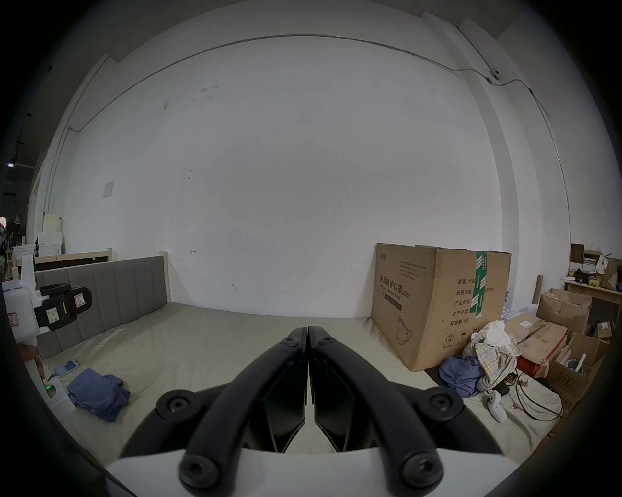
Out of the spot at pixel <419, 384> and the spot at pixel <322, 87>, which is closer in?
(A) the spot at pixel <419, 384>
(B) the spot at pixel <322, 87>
A
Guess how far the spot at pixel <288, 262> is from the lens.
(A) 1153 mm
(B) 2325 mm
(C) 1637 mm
A
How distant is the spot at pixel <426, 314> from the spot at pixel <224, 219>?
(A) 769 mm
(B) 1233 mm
B
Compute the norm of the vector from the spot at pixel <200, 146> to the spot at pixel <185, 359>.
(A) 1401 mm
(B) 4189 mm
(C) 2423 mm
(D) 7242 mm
A
